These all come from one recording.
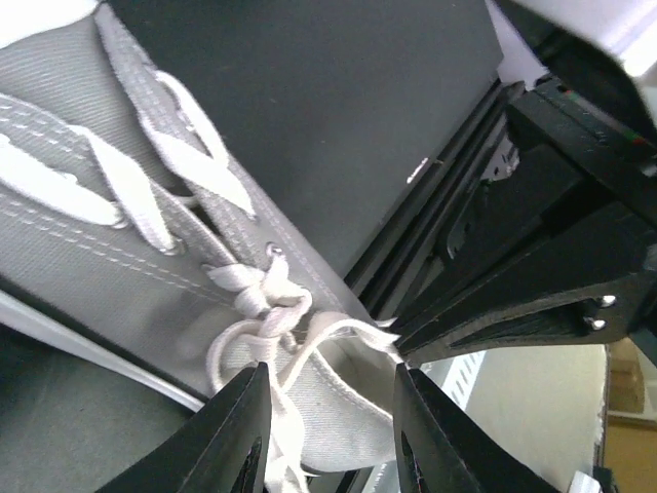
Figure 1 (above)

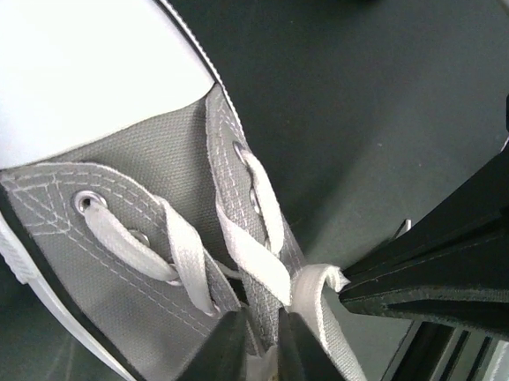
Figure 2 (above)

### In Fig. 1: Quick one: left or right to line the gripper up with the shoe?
left

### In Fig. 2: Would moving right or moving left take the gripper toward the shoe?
left

